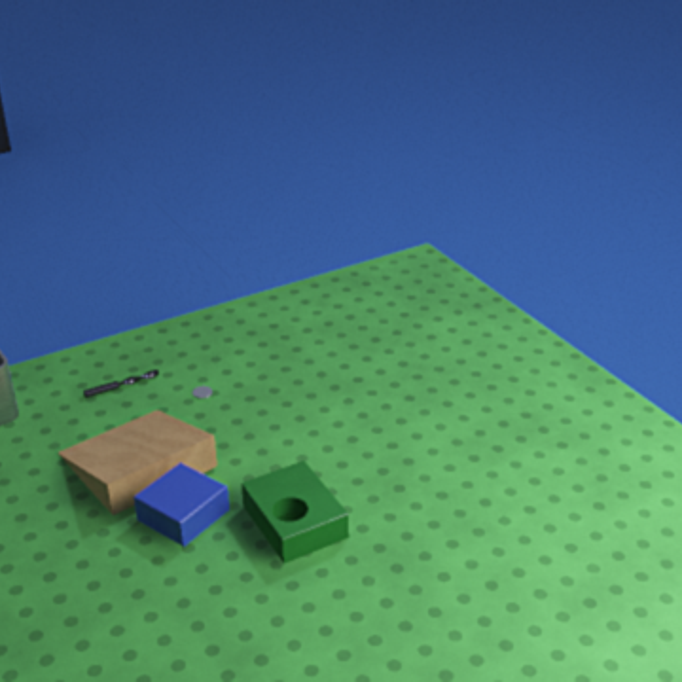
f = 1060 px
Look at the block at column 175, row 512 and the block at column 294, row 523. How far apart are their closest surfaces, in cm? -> 1.2cm
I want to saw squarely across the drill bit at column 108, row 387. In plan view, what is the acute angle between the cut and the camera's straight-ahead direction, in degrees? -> 28 deg
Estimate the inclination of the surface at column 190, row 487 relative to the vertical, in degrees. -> 90 deg
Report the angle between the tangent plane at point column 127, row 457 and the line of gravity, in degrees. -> 72 deg
